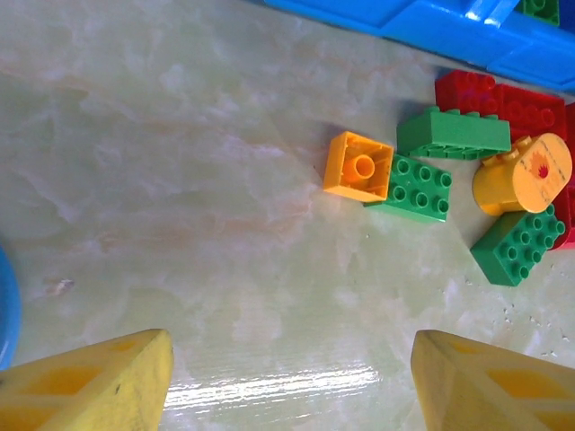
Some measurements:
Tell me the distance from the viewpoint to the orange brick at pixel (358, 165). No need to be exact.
8 inches
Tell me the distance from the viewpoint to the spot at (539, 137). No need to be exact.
9 inches
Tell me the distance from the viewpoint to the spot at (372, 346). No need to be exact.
8 inches
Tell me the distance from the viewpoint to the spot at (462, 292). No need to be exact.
9 inches
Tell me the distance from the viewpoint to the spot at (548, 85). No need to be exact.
10 inches
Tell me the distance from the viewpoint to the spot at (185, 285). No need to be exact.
7 inches
